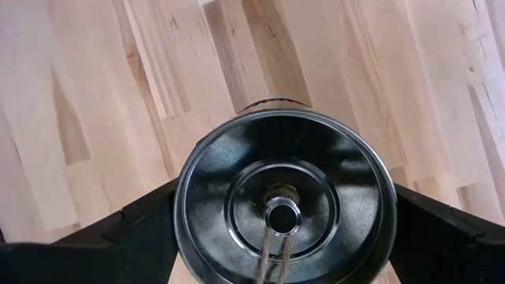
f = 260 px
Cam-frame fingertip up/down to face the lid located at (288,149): Up.
